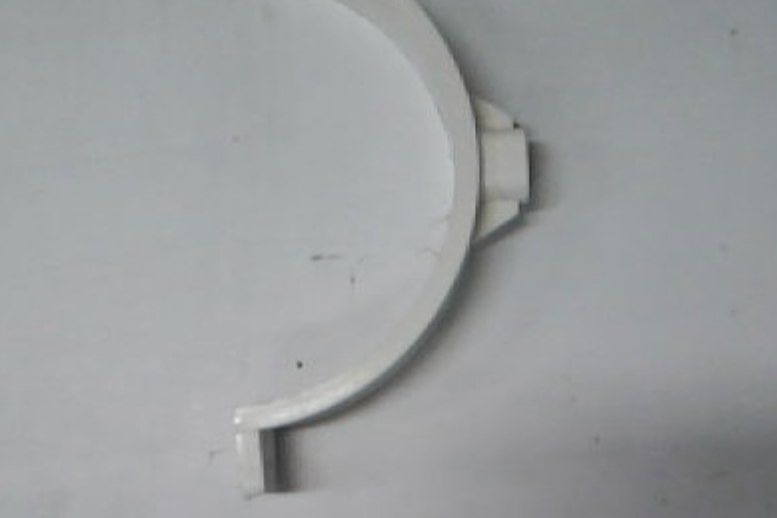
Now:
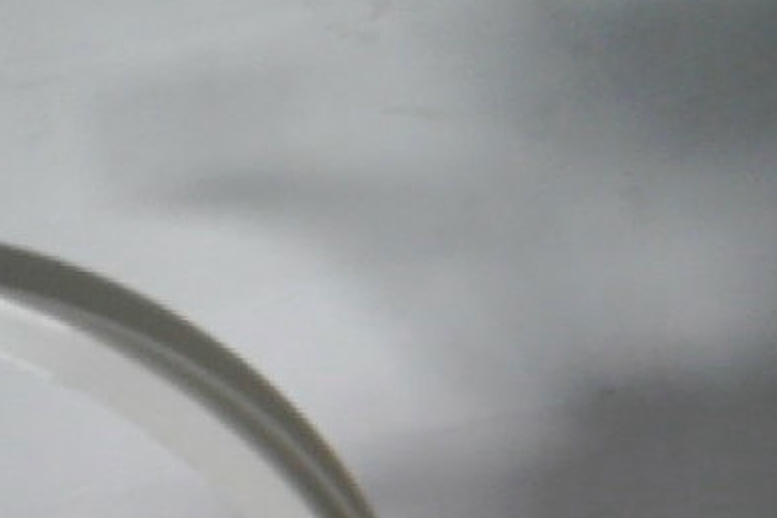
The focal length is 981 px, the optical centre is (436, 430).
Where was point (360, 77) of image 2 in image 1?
out of view
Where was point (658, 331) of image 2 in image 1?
[268, 104]
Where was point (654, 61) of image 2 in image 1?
out of view
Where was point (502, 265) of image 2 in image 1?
[170, 50]
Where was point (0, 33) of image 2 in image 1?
out of view
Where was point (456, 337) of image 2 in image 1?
[134, 95]
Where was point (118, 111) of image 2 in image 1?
out of view
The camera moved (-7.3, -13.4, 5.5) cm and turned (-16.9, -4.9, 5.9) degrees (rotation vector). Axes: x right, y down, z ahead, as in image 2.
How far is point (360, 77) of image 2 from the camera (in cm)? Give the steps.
Match in image 1: out of view, so can't triangulate
Estimated depth ≈ 16.1 cm
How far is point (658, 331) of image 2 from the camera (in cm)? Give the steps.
Match in image 1: (268, 104)
Lens distortion: small
Corrected for the turn = (268, 104) rotated by (16.9, 4.9, -5.9) degrees = (281, -237)
Shift in y = -237 − 331 = -568 px
Pixels from centre = -237 − 430 = -667 px
Depth = (focal length × move down − pixels from centre × move ahead) / shift = (981 × (-13.4) − (-667) × 5.5) / (-568) = (-13145.4 − (-3668.5)) / (-568) = -9476.9 / (-568) = 16.7 cm
